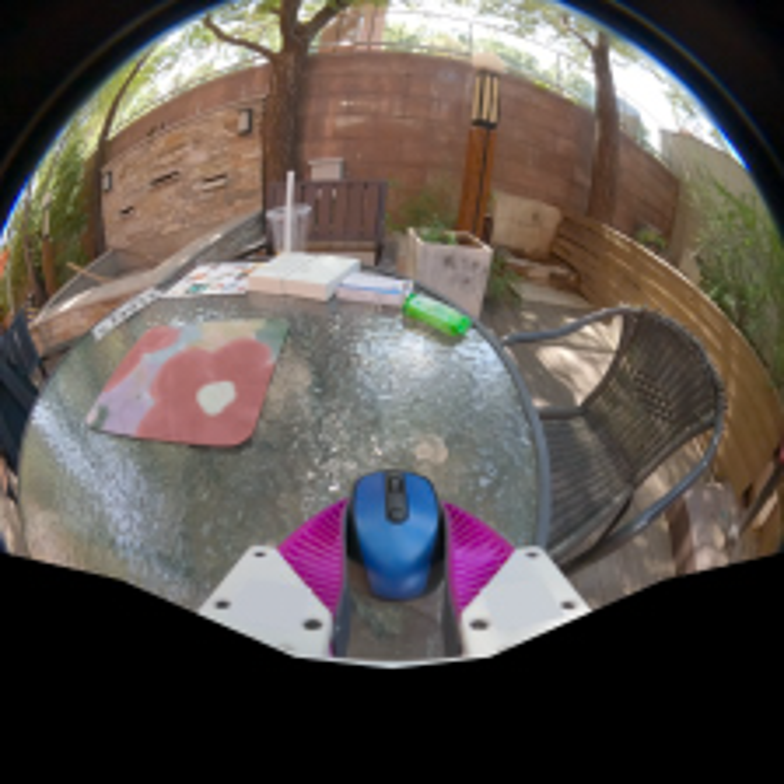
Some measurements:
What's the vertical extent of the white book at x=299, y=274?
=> 2.8 centimeters.
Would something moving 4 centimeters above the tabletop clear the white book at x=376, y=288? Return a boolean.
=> True
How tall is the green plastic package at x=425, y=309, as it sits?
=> 2.1 centimeters.
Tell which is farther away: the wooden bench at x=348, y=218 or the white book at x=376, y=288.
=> The wooden bench.
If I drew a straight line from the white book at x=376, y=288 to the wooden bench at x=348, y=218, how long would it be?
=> 82.2 centimeters.
